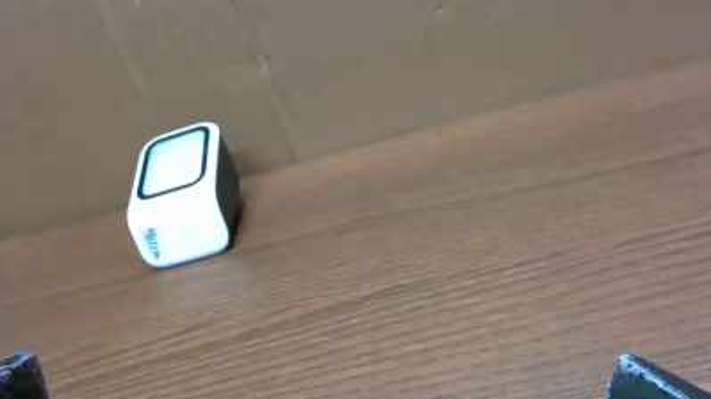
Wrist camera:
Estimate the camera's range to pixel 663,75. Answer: 0.554 m
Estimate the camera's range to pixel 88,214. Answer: 0.728 m
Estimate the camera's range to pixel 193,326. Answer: 0.445 m
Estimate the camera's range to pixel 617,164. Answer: 0.454 m
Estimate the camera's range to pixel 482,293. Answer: 0.379 m
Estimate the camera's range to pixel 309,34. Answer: 0.587 m
